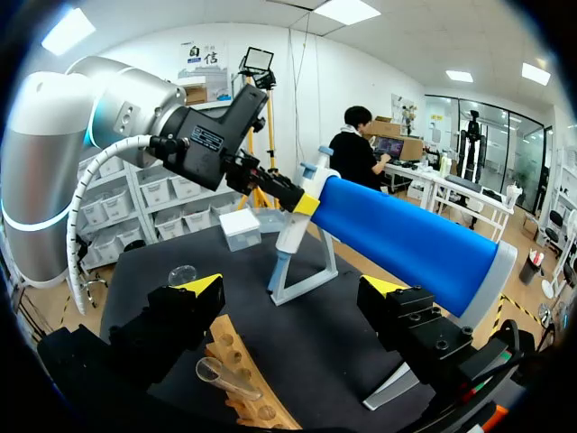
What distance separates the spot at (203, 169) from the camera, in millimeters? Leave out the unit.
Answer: 162
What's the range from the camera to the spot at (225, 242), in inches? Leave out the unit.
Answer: 22.7
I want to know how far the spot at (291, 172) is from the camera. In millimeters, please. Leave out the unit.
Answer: 2624
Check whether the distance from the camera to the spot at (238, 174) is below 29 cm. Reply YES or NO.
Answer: YES
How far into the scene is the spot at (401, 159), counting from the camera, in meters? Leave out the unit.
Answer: 2.587
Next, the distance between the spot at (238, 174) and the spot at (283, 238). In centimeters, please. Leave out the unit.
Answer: 11.2
